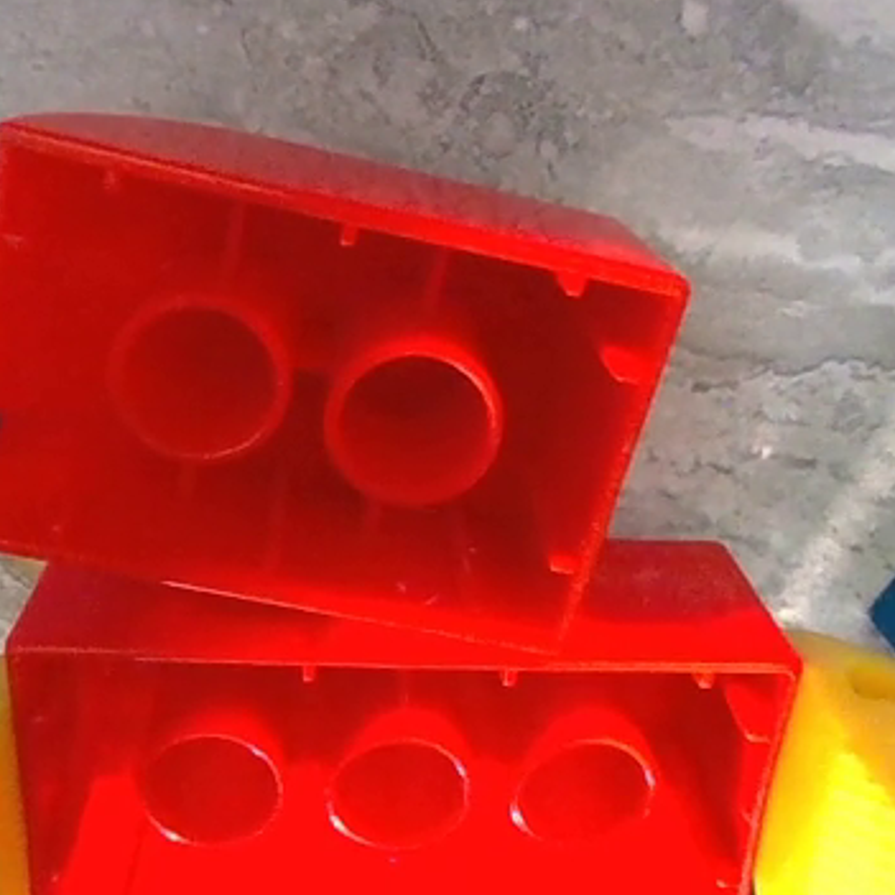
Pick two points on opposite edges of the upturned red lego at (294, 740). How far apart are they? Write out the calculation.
Real size ≈ 6.1 cm
Edges: (16, 740), (778, 740)
Apparent size = 778 − 16 = 762 px
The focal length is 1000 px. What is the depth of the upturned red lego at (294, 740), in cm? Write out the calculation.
Distance from the camera = focal length × real size ÷ apparent size = 1000 × 6.1 ÷ 762 = 8.0 cm
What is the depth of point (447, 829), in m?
0.08
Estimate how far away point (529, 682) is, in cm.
8.8
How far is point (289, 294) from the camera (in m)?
0.07
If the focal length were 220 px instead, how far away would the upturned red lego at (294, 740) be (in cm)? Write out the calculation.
Distance from the camera = focal length × real size ÷ apparent size = 220 × 6.1 ÷ 762 = 1.8 cm
